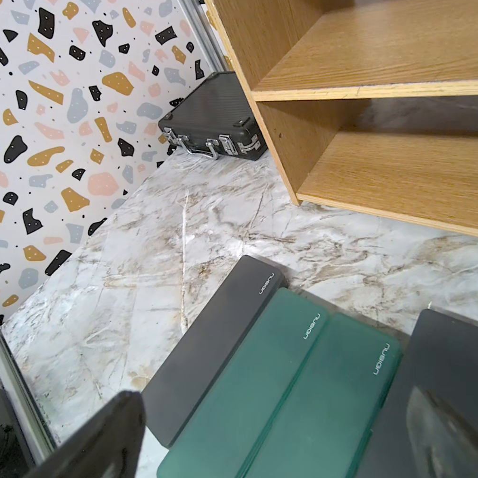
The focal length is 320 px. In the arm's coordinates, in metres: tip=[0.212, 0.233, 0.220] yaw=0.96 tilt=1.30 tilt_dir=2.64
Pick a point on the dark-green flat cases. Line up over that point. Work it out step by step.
Dark-green flat cases: pixel (248, 384)
Going straight down, the gripper lands: below the image
Offset right in the image ≈ -0.104 m
Offset up in the image ≈ 0.087 m
Image right, in the arm's axes = (cos(yaw), sin(yaw)) = (cos(0.96), sin(0.96)) = (0.574, 0.819)
Image up, in the arm's axes = (-sin(yaw), cos(yaw)) = (-0.819, 0.574)
Move = offset right × image right + offset up × image up = -0.104 × (0.574, 0.819) + 0.087 × (-0.819, 0.574) = (-0.131, -0.035) m
Goal = tip + move = (0.212, 0.233) + (-0.131, -0.035) = (0.081, 0.198) m
Length of the move = √((-0.131)² + (-0.035)²) = 0.136 m
Lined up to begin with (within 0.02 m)? 0.136 ≥ 0.02, so no
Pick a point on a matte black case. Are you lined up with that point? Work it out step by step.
Matte black case: pixel (455, 374)
Going straight down, the gripper lands: below the image
Offset right in the image ≈ 0.070 m
Offset up in the image ≈ 0.070 m
Image right, in the arm's axes = (cos(yaw), sin(yaw)) = (cos(0.96), sin(0.96)) = (0.574, 0.819)
Image up, in the arm's axes = (-sin(yaw), cos(yaw)) = (-0.819, 0.574)
Move = offset right × image right + offset up × image up = 0.070 × (0.574, 0.819) + 0.070 × (-0.819, 0.574) = (-0.017, 0.098) m
Goal = tip + move = (0.212, 0.233) + (-0.017, 0.098) = (0.195, 0.331) m
Length of the move = √((-0.017)² + 0.098²) = 0.099 m
Lined up (within 0.02 m)? 0.099 ≥ 0.02, so no
